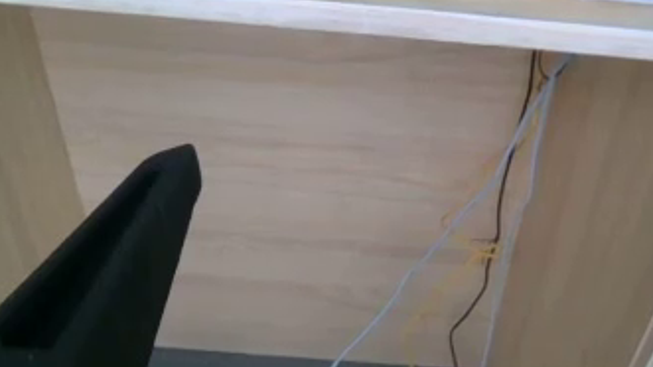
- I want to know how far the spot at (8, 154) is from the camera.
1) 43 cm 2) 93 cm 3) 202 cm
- 2
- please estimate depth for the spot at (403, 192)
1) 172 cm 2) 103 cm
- 2
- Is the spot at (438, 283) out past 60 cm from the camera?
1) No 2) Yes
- 2
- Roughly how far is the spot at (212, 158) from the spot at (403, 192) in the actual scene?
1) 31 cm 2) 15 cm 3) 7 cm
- 1
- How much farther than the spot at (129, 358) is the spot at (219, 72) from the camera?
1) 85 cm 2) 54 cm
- 1
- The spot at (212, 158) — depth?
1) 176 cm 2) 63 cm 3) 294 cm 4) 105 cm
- 4
